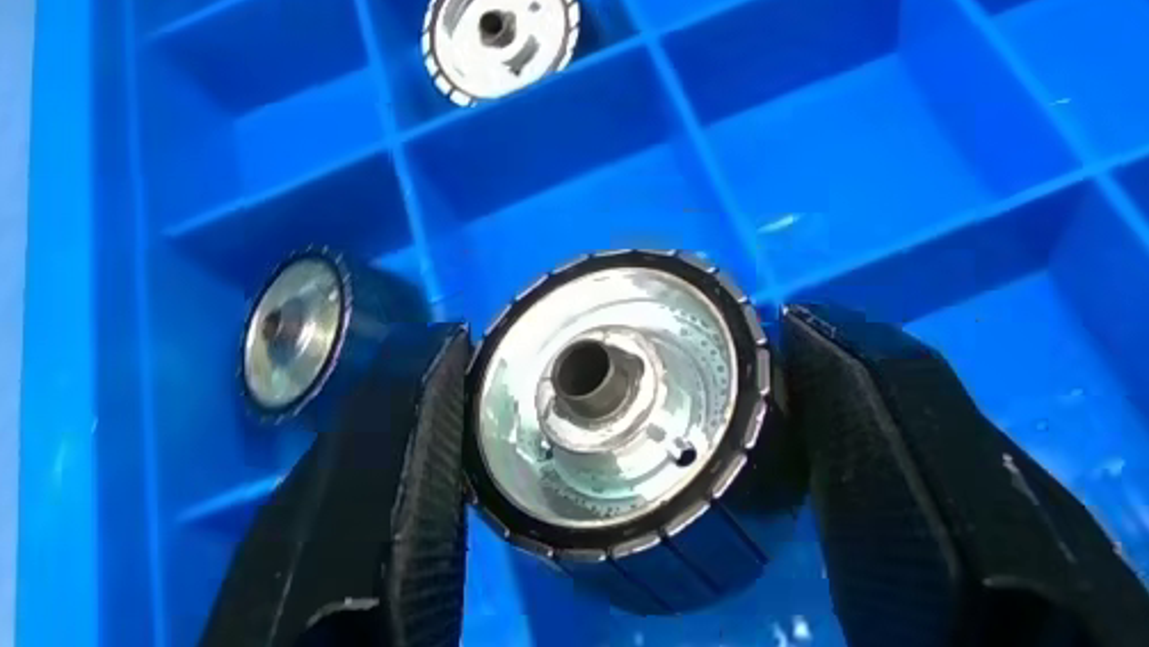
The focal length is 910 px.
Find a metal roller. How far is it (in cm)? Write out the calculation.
Pixel: (624, 412)
Edge pixels: (616, 253), (631, 609)
Span in pixels = sqrt((631 - 616)^2 + (609 - 253)^2) = 356 px
True span: about 4.2 cm
Depth = focal length * true span / span in pixels = 910 * 4.2 / 356 = 10.7 cm
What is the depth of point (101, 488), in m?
0.126
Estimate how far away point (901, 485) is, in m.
0.073
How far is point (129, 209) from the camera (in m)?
0.160
